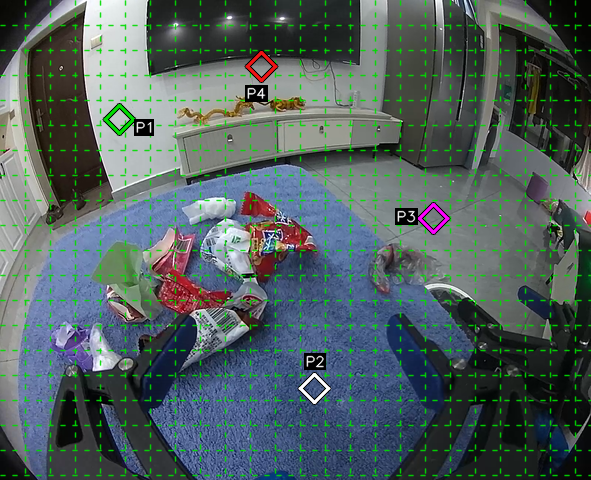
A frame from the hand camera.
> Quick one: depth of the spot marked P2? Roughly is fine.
16 centimeters
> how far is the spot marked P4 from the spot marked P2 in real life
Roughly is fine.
175 centimeters
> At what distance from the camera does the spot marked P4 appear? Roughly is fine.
119 centimeters
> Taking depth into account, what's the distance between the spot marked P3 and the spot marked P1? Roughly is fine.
212 centimeters
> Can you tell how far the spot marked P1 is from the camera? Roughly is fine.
99 centimeters
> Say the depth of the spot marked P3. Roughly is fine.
117 centimeters
